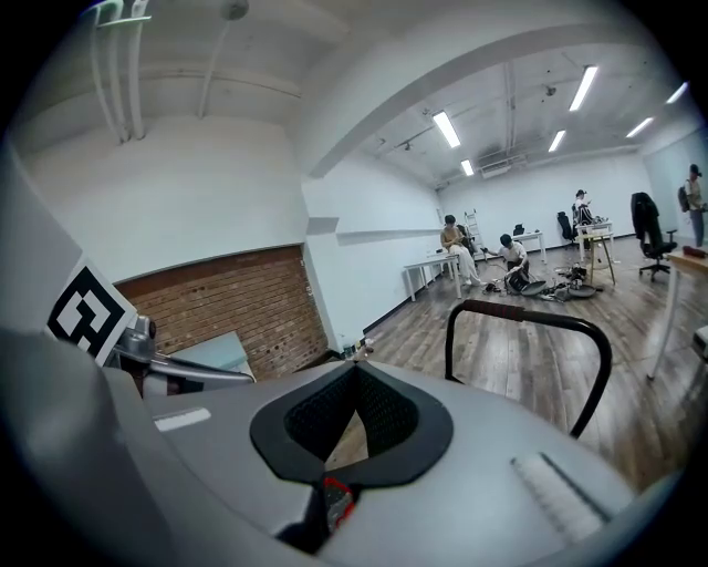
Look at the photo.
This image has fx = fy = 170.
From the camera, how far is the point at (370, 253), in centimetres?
Around 253.7 cm.

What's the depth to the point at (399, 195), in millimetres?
About 3332 mm from the camera.

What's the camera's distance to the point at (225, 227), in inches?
Approximately 45.5 in.

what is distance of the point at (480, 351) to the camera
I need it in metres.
Approximately 1.214 m.

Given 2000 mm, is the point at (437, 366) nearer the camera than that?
Yes.

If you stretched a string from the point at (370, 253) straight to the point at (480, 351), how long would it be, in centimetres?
Straight line: 192.2 cm.

